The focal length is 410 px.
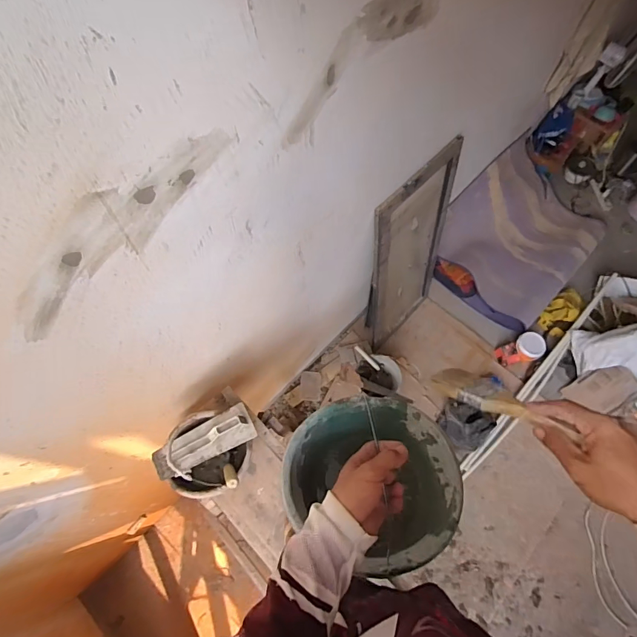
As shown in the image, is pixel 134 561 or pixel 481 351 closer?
pixel 134 561

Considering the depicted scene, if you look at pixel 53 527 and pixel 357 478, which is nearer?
pixel 357 478

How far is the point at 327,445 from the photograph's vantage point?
0.752m

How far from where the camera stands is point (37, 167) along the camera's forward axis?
1.788 feet

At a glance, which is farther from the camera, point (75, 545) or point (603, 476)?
point (75, 545)

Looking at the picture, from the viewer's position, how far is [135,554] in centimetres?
207.5

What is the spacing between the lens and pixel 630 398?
7.727ft

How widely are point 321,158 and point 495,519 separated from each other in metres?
2.142

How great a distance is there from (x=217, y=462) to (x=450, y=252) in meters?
2.015

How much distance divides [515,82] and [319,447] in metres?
2.362

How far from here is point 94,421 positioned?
3.488ft

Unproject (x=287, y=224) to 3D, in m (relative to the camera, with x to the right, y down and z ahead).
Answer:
(-0.087, -0.265, 1.173)

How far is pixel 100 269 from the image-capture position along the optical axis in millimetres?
739

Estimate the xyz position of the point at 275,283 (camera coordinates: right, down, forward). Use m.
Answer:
(-0.143, -0.115, 1.366)

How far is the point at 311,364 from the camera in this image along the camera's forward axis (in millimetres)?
2532

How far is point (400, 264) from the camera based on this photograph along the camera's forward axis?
210.7cm

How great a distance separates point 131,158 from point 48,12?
21.4 cm

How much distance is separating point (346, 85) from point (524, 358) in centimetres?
216.5

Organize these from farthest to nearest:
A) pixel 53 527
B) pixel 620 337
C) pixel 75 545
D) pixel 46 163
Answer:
1. pixel 620 337
2. pixel 75 545
3. pixel 53 527
4. pixel 46 163

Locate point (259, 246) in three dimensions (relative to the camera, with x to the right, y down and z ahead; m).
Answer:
(-0.160, -0.196, 1.121)

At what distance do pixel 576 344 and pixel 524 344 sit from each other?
11.89 inches

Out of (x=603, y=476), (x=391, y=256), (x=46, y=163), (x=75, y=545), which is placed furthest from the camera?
(x=391, y=256)

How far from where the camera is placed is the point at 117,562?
6.660ft
